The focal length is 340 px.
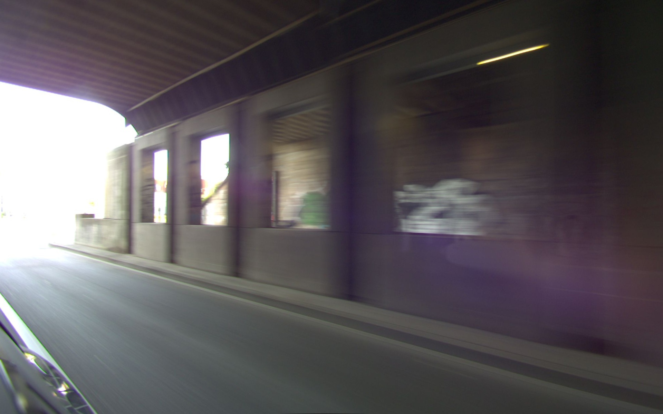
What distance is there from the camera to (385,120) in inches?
201

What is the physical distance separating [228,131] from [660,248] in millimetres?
7384

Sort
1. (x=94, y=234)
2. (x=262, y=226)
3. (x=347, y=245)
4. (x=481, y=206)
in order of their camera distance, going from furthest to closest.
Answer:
(x=94, y=234)
(x=481, y=206)
(x=262, y=226)
(x=347, y=245)

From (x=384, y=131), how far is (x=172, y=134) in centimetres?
708

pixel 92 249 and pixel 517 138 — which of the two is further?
pixel 92 249

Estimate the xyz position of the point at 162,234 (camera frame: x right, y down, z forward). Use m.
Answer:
(-4.75, 0.81, 9.99)

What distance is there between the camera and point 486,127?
10087 millimetres

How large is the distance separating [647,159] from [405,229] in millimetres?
2613

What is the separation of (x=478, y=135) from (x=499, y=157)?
0.90m

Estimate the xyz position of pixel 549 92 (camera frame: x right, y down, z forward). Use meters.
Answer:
(2.41, -1.19, 3.72)

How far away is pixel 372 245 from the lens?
16.7 ft

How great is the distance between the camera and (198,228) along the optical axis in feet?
28.3

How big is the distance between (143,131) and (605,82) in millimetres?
11992

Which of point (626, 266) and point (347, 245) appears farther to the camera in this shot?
point (347, 245)

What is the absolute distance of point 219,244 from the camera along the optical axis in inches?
314

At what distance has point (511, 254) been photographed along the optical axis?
395 centimetres

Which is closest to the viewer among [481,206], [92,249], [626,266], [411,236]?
[626,266]

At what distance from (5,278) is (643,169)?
37.1 feet

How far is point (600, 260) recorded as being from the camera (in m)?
3.49

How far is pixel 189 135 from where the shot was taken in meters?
9.11

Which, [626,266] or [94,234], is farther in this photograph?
[94,234]

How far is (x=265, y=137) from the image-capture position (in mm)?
7034

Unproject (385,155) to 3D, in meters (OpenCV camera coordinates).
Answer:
(0.86, -0.72, 5.07)
